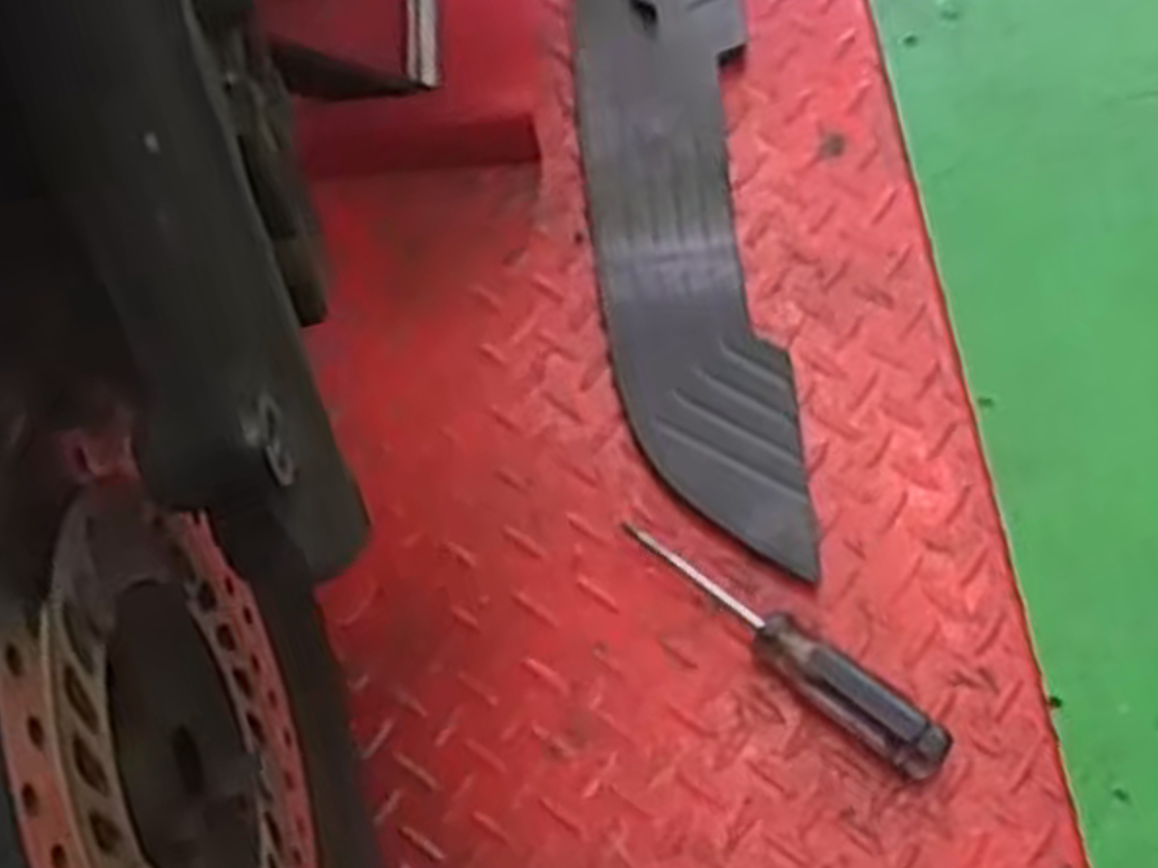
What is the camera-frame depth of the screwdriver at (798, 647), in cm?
68.7
